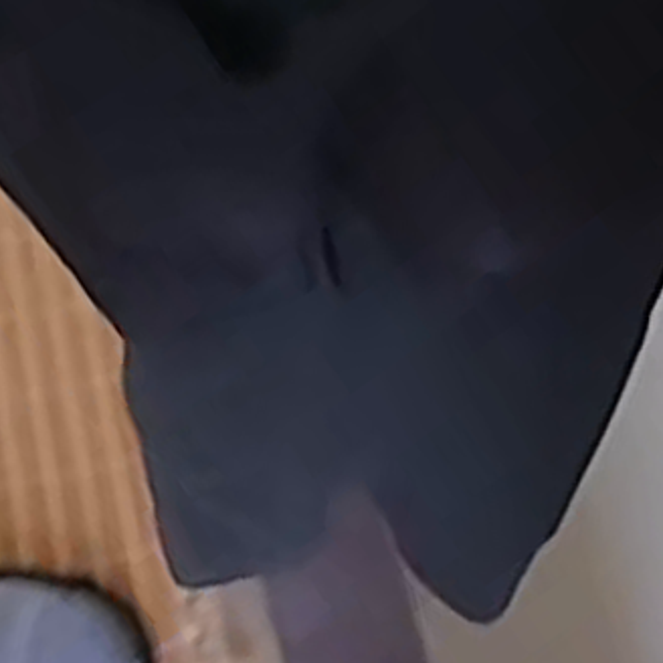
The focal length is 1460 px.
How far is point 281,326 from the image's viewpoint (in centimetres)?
62.2

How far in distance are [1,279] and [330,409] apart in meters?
0.346

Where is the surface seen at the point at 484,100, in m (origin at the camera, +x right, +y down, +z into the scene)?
(0.051, -0.078, 0.489)

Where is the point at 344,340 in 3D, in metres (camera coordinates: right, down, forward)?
(0.006, 0.004, 0.625)

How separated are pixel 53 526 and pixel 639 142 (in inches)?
19.63

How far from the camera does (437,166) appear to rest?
0.520m

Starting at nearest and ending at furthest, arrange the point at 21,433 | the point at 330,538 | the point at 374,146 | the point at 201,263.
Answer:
the point at 374,146
the point at 201,263
the point at 330,538
the point at 21,433

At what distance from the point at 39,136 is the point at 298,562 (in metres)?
0.323

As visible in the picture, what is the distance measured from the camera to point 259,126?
52.9cm

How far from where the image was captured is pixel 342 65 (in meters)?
0.495

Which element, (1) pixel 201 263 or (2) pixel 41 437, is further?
(2) pixel 41 437

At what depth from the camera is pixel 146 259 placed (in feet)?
1.967

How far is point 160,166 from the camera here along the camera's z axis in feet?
1.823

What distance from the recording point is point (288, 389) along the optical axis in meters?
0.667

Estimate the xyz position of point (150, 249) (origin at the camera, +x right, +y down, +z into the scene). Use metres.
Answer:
(-0.073, -0.033, 0.593)

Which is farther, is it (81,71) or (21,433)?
(21,433)

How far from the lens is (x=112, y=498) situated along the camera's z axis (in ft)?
2.921

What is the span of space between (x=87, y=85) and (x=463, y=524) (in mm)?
319

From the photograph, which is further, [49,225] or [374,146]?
[49,225]

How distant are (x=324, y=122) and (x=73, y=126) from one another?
0.099 meters

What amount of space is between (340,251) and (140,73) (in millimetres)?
110

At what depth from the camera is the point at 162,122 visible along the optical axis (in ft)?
1.766

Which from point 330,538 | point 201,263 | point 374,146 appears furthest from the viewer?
point 330,538
